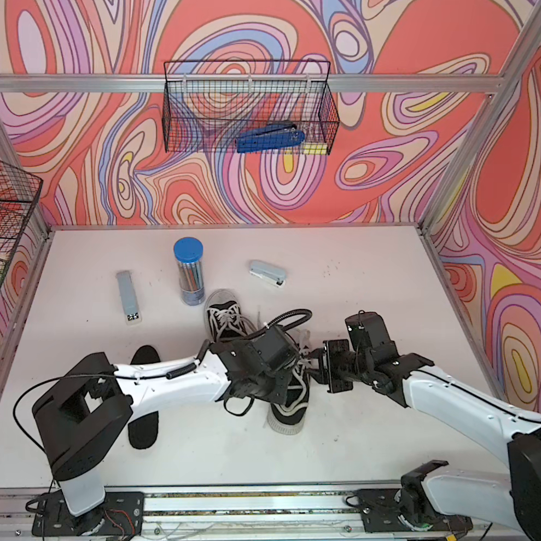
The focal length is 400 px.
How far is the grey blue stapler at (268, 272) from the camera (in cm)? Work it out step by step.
Real span ≈ 11.3 cm
Edge pixels: (249, 263), (286, 282)
Span in pixels = sqrt((286 - 249)^2 + (282 - 263)^2) = 42 px
Distance = focal length * real span / span in pixels = 400 * 11.3 / 42 = 107.6 cm
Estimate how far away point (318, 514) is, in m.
0.76
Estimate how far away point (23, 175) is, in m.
0.86
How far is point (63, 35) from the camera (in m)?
0.85
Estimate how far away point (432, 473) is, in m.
0.65
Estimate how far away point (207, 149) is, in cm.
107.2
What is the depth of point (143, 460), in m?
0.81
